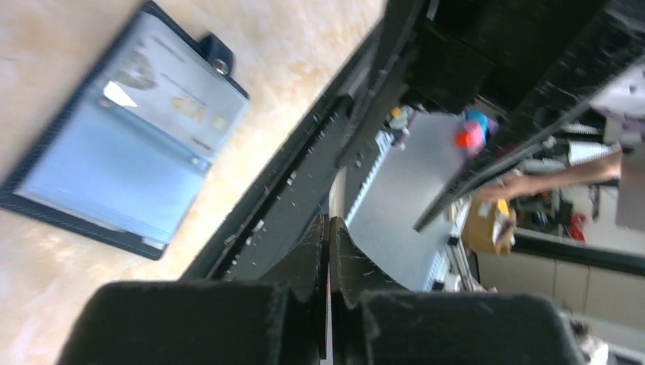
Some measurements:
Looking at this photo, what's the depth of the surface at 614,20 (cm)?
It's about 11.3 centimetres away.
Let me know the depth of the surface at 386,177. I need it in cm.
52.2 centimetres or so.
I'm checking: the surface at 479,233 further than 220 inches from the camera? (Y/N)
N.
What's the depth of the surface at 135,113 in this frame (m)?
Approximately 0.217 metres.
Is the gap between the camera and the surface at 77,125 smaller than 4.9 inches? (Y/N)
N.
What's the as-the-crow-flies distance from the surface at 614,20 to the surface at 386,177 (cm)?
My estimate is 41.2 centimetres.
